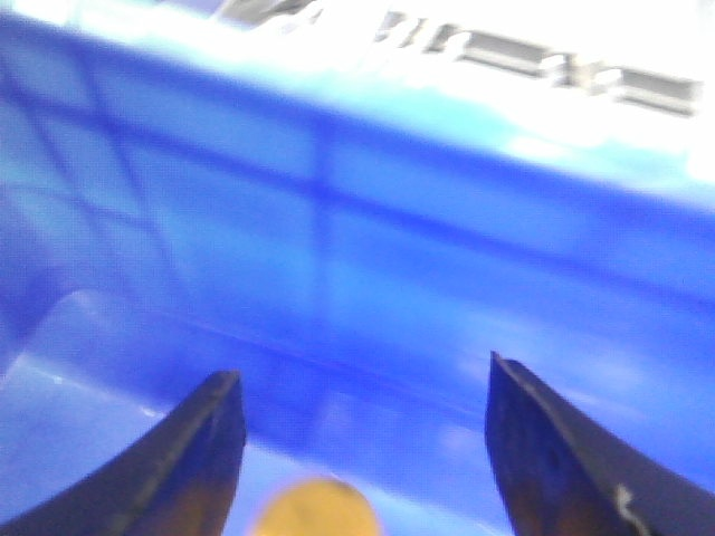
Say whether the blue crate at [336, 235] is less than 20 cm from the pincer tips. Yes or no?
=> Yes.
